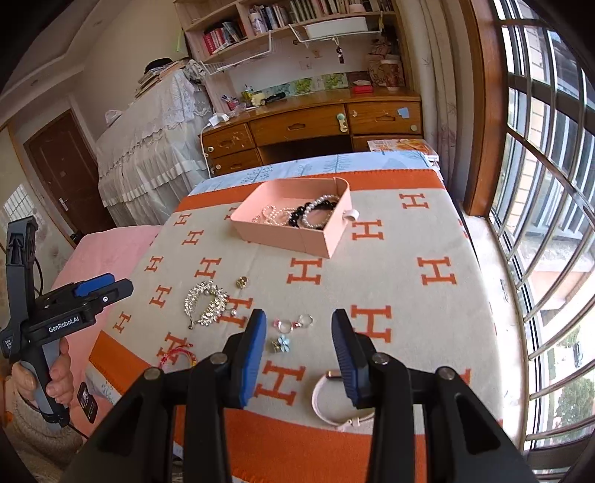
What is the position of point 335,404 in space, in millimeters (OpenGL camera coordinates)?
(36, -142, -182)

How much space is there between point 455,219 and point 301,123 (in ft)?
2.929

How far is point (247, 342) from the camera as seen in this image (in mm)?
90

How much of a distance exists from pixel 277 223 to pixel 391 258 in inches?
7.76

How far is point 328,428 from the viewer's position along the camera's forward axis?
166mm

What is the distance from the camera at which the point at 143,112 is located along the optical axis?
1101 millimetres

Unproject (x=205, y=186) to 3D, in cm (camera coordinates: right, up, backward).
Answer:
(-28.5, 21.5, -63.5)

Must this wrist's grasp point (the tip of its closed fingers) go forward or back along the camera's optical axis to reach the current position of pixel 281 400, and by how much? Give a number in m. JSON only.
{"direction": "forward", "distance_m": 0.068}

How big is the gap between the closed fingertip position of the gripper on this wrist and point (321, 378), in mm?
98

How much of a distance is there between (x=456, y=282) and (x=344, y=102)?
0.908 m

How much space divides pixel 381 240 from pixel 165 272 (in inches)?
15.54

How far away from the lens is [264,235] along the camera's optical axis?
34.6 centimetres

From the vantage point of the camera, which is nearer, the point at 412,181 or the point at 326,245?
the point at 326,245

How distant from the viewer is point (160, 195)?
141.4 cm

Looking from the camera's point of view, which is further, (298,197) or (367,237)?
(298,197)

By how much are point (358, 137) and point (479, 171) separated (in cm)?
56.1

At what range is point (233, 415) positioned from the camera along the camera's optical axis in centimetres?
19.3

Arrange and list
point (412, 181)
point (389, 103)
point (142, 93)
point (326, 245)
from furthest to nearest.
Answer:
1. point (142, 93)
2. point (389, 103)
3. point (412, 181)
4. point (326, 245)

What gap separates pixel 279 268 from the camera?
32.3 centimetres

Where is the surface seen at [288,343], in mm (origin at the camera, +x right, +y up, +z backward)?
(-11, -97, -241)

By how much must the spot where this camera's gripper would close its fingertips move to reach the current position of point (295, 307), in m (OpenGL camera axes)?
(-0.005, -0.026, -0.142)

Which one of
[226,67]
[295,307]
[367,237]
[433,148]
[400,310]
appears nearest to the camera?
[400,310]

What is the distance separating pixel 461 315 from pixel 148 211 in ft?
6.467

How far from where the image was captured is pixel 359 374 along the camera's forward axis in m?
0.070

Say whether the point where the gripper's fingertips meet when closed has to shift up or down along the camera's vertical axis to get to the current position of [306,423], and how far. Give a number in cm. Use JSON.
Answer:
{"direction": "down", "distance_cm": 12.4}

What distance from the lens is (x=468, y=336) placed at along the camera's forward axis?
18.1 cm
